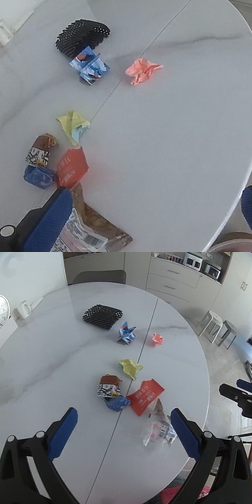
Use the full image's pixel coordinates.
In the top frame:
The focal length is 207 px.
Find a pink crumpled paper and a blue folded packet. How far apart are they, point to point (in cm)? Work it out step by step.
Pink crumpled paper: at (143, 70), depth ≈ 32.1 cm
Blue folded packet: at (90, 68), depth ≈ 34.6 cm
Difference across the image ≈ 9.9 cm
Depth difference = 34.6 - 32.1 = 2.5 cm
Straight-line distance = √(difference across the image² + depth difference²) = √(9.9² + 2.5²) = 10.2 cm
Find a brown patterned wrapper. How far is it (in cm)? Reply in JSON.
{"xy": [41, 153], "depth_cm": 28.2}
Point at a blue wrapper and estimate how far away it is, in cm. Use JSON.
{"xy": [38, 176], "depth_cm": 25.5}
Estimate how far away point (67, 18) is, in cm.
55.1
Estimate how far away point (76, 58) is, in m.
0.324
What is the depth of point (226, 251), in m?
0.540
